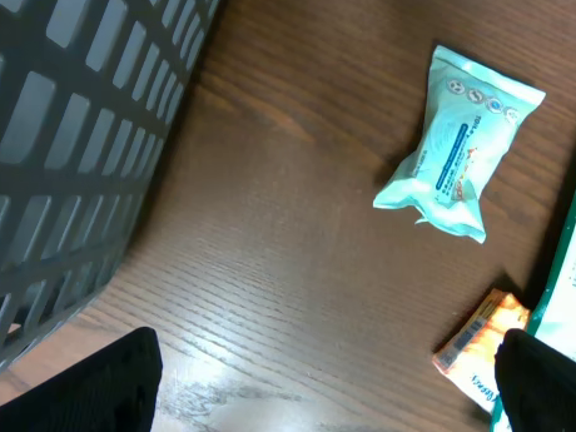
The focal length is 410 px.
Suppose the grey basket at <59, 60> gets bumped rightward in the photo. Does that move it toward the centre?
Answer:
Yes
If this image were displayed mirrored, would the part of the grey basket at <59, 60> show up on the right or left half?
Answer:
Right
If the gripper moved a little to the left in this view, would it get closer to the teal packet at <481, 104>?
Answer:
No
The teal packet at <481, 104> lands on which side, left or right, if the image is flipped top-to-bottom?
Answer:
Right
